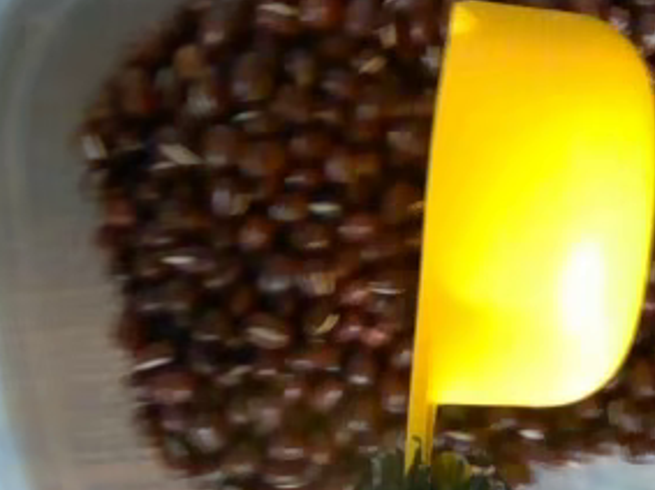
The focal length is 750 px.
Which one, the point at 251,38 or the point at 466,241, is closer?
the point at 466,241

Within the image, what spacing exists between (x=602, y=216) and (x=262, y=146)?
0.06m

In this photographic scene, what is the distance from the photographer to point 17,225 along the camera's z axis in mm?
112

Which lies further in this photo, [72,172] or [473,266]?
[72,172]

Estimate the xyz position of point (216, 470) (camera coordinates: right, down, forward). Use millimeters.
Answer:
(-18, 38, 131)

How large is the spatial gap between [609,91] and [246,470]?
0.09 metres

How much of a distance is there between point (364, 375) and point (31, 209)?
0.188 feet

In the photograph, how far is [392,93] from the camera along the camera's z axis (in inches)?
4.94

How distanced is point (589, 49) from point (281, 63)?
5.2 cm

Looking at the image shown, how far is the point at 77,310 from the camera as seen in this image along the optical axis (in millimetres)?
123

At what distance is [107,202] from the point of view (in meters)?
0.12

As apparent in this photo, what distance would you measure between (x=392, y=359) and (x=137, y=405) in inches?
1.67

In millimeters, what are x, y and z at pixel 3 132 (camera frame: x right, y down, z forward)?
(-44, -16, 109)

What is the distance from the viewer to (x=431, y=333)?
95 mm

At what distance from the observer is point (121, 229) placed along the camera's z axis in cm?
12.5

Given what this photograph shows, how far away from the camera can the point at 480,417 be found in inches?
5.15

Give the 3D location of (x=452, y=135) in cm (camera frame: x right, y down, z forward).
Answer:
(1.6, -1.4, 9.4)

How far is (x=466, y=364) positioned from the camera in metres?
0.10

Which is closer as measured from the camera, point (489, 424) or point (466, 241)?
point (466, 241)

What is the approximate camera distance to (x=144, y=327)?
128mm
